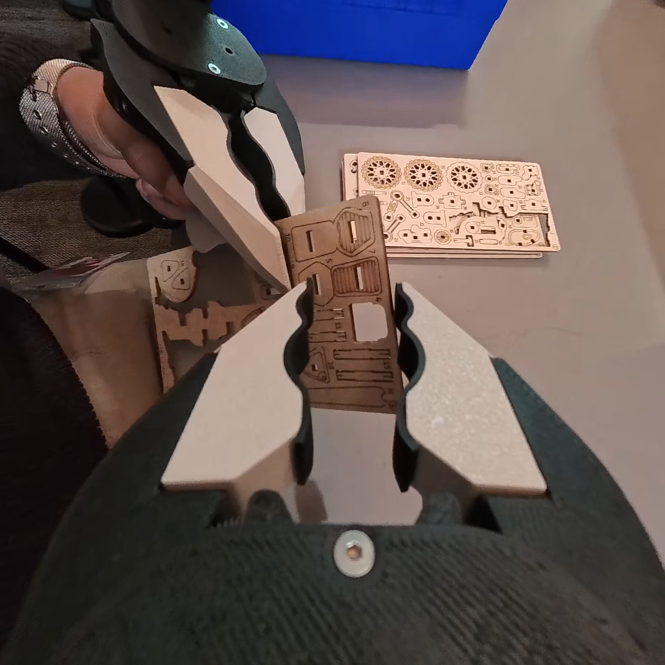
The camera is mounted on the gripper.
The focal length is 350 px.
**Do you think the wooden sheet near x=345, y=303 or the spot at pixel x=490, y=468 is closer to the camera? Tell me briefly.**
Looks like the spot at pixel x=490, y=468.

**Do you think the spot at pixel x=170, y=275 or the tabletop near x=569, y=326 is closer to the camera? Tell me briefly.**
Looks like the spot at pixel x=170, y=275.

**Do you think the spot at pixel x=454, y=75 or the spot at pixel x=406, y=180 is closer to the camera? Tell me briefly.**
Looks like the spot at pixel x=406, y=180.

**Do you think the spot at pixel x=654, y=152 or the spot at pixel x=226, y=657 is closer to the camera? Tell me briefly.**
Looks like the spot at pixel x=226, y=657.

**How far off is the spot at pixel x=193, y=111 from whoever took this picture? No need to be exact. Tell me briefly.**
About 154 millimeters.

